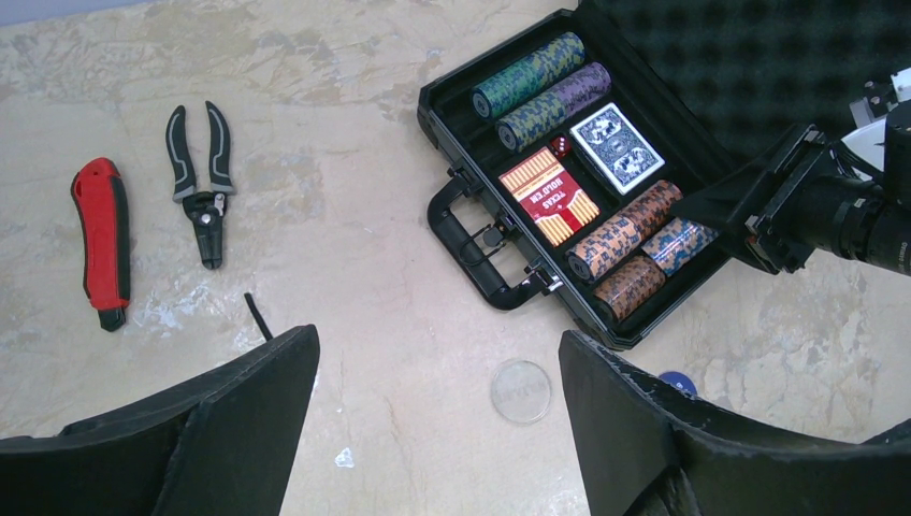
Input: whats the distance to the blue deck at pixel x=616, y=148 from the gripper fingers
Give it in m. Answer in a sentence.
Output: The straight-line distance between the gripper tips and the blue deck at pixel x=616, y=148 is 0.421 m.
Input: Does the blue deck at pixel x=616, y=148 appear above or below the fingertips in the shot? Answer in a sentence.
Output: In the shot, the blue deck at pixel x=616, y=148 is above the fingertips.
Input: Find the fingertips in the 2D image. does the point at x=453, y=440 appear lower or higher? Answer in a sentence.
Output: In the 2D image, the point at x=453, y=440 appears lower than the fingertips.
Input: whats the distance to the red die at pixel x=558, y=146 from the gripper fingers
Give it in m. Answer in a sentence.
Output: The straight-line distance between the gripper tips and the red die at pixel x=558, y=146 is 0.392 m.
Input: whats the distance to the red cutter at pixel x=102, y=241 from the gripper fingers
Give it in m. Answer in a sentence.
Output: The straight-line distance between the gripper tips and the red cutter at pixel x=102, y=241 is 0.416 m.
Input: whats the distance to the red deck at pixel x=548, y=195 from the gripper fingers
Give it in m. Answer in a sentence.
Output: The straight-line distance between the gripper tips and the red deck at pixel x=548, y=195 is 0.352 m.
